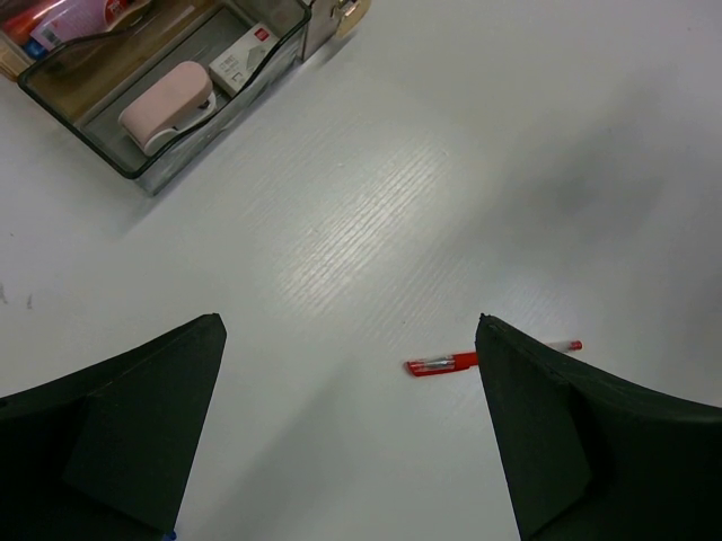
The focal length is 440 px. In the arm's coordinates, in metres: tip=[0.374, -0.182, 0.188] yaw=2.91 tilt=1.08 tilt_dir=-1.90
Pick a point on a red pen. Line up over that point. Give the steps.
Red pen: pixel (459, 361)
Spot straight below the gripper: (314, 344)
Gap right in the image ≈ 0.111 m
Gap up in the image ≈ -0.013 m
Image right, in the arm's axes = (cos(yaw), sin(yaw)) = (cos(2.91), sin(2.91)) = (-0.973, 0.230)
Image up, in the arm's axes = (-sin(yaw), cos(yaw)) = (-0.230, -0.973)
Move = gap right × image right + gap up × image up = 0.111 × (-0.973, 0.230) + (-0.013) × (-0.230, -0.973) = (-0.105, 0.038) m
Goal = tip + move = (0.374, -0.182) + (-0.105, 0.038) = (0.269, -0.144) m
Distance to move = √((-0.105)² + 0.038²) = 0.112 m
Lined up to begin with (within 0.02 m)? 0.112 ≥ 0.02, so no
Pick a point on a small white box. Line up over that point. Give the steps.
Small white box: pixel (239, 61)
Spot straight below the gripper: (314, 344)
Gap right in the image ≈ -0.058 m
Gap up in the image ≈ 0.200 m
Image right, in the arm's axes = (cos(yaw), sin(yaw)) = (cos(2.91), sin(2.91)) = (-0.973, 0.230)
Image up, in the arm's axes = (-sin(yaw), cos(yaw)) = (-0.230, -0.973)
Move = gap right × image right + gap up × image up = -0.058 × (-0.973, 0.230) + 0.200 × (-0.230, -0.973) = (0.010, -0.208) m
Goal = tip + move = (0.374, -0.182) + (0.010, -0.208) = (0.384, -0.390) m
Distance to move = √(0.010² + (-0.208)²) = 0.208 m
Lined up to begin with (within 0.02 m)? 0.208 ≥ 0.02, so no
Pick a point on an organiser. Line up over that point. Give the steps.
Organiser: pixel (88, 78)
Spot straight below the gripper: (314, 344)
Gap right in the image ≈ -0.160 m
Gap up in the image ≈ 0.182 m
Image right, in the arm's axes = (cos(yaw), sin(yaw)) = (cos(2.91), sin(2.91)) = (-0.973, 0.230)
Image up, in the arm's axes = (-sin(yaw), cos(yaw)) = (-0.230, -0.973)
Move = gap right × image right + gap up × image up = -0.160 × (-0.973, 0.230) + 0.182 × (-0.230, -0.973) = (0.114, -0.214) m
Goal = tip + move = (0.374, -0.182) + (0.114, -0.214) = (0.488, -0.396) m
Distance to move = √(0.114² + (-0.214)²) = 0.242 m
Lined up to begin with (within 0.02 m)? 0.242 ≥ 0.02, so no
